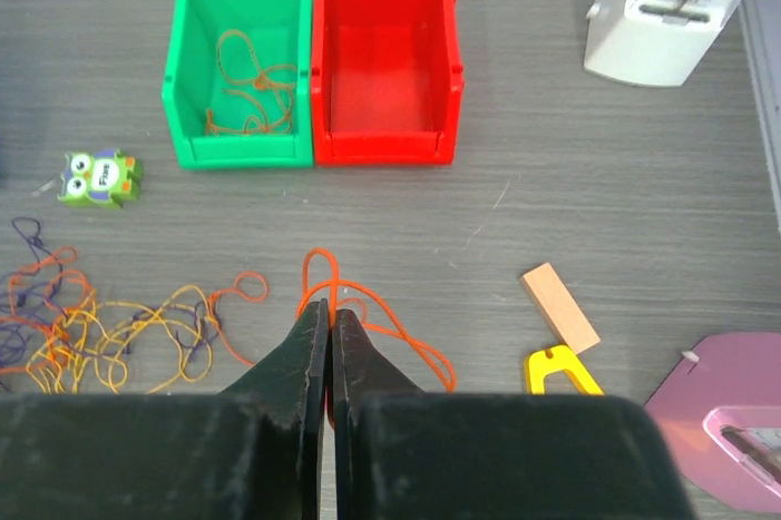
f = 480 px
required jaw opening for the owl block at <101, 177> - 0.071m
